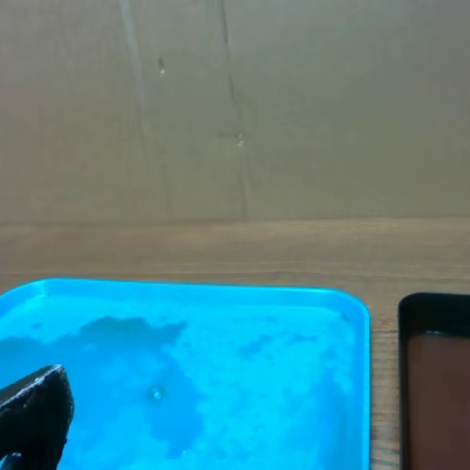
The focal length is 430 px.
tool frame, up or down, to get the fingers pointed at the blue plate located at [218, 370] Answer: down
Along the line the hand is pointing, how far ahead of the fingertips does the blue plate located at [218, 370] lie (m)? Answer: 0.208
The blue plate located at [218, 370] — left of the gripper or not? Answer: Yep
